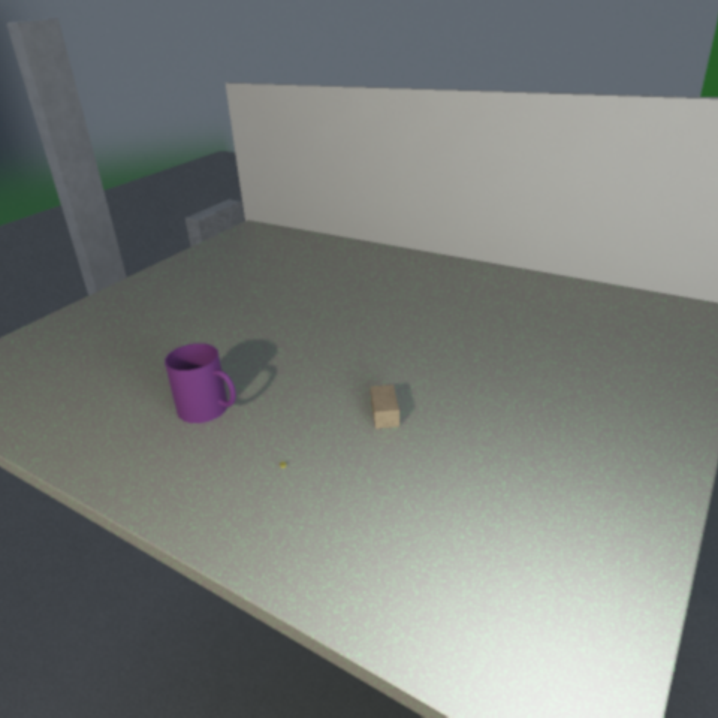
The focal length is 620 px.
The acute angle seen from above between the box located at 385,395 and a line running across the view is 85°.
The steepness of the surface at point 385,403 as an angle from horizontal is 1°.
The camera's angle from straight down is 58°.
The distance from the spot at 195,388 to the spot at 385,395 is 31.2 cm.
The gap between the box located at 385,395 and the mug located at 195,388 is 22.5 cm.
